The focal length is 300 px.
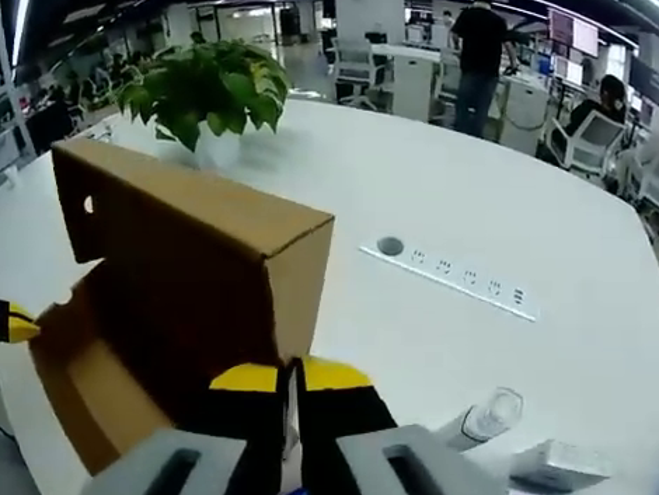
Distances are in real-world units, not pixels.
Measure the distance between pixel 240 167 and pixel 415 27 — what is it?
531.7 centimetres

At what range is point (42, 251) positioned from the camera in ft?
1.358

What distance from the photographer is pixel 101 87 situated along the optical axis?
4105 millimetres

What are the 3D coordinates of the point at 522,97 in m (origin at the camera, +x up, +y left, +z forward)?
(1.294, -1.814, 2.009)

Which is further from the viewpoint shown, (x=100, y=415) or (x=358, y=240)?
(x=358, y=240)

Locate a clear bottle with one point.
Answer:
(488, 417)

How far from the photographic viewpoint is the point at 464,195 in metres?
0.545

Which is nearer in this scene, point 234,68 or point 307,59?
point 234,68

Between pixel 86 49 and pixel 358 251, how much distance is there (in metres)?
7.024

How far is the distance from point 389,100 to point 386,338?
313.8 cm

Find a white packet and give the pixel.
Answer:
(557,466)

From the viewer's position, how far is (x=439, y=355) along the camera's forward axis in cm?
31.0

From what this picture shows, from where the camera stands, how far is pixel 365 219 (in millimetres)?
489

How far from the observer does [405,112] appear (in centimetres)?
277.9

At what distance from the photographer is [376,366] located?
30.4 centimetres

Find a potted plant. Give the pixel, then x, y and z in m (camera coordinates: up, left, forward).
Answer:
(205, 87), at (0.303, 0.228, 0.464)

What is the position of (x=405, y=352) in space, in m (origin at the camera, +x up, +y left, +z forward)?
(-0.119, -0.089, 0.315)

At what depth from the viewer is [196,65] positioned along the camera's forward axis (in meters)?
0.430

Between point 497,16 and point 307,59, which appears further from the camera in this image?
point 307,59

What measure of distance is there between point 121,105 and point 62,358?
52.0 centimetres

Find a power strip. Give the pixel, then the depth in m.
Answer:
(450, 274), 0.399 m
